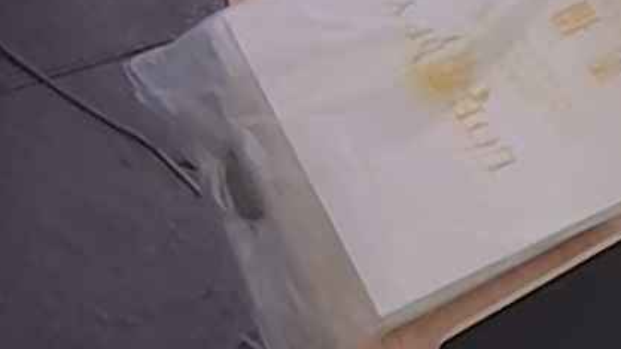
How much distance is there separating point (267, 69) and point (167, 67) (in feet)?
0.253

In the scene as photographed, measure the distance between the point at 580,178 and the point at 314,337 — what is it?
0.208m

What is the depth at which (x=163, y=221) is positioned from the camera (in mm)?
1522

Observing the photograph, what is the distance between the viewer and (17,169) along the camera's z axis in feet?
5.258

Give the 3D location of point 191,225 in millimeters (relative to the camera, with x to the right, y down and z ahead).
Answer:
(-183, 79, 1501)

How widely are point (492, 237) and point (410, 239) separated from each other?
5.5 cm

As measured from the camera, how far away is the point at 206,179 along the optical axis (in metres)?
0.688

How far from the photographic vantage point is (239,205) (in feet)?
2.186

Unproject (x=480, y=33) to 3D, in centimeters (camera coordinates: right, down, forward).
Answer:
(12.5, -10.3, 69.2)

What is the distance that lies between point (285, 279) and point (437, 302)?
10.1cm

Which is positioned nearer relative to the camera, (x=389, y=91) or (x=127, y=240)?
(x=389, y=91)

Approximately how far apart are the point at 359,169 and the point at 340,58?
0.091 meters

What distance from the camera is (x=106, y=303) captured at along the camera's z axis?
1.524 m

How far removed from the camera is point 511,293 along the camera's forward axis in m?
0.623

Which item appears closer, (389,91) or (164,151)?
(389,91)

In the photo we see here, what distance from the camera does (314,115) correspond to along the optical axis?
66.7 centimetres

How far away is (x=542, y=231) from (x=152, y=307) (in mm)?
976

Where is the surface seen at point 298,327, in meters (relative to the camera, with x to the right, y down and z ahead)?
(-0.007, 0.099, 0.627)

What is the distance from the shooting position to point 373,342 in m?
0.617

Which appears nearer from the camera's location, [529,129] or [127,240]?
[529,129]

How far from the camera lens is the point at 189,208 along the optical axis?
59.52 inches
